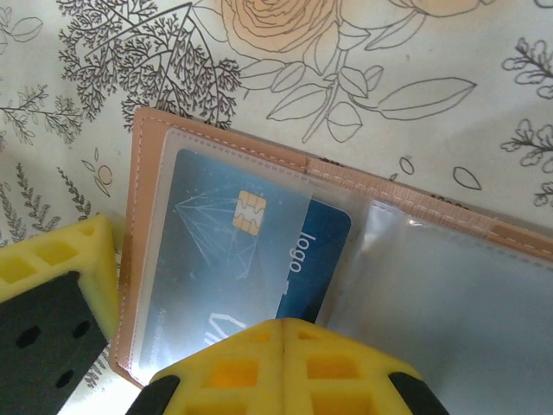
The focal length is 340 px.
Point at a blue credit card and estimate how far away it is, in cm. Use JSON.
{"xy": [315, 254], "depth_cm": 9.2}
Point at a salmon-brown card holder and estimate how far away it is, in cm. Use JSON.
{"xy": [529, 248], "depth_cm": 7.2}
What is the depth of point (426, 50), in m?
0.07
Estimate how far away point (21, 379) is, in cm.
8.7
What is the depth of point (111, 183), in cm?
12.6
